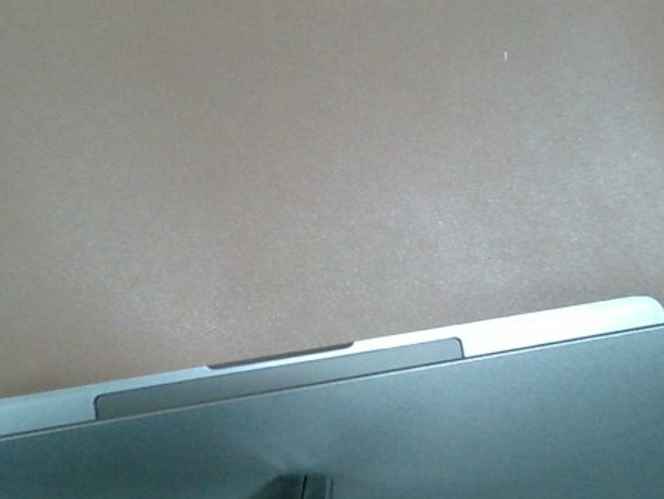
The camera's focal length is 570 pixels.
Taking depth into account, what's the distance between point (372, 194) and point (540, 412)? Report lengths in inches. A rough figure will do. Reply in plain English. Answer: As the crow flies, point (372, 194) to point (540, 412) is 4 in.
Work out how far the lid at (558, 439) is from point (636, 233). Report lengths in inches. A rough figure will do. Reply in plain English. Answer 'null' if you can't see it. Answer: A string stretched from the lid at (558, 439) to point (636, 233) would measure 4 in.
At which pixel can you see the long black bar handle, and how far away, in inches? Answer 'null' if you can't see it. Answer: null
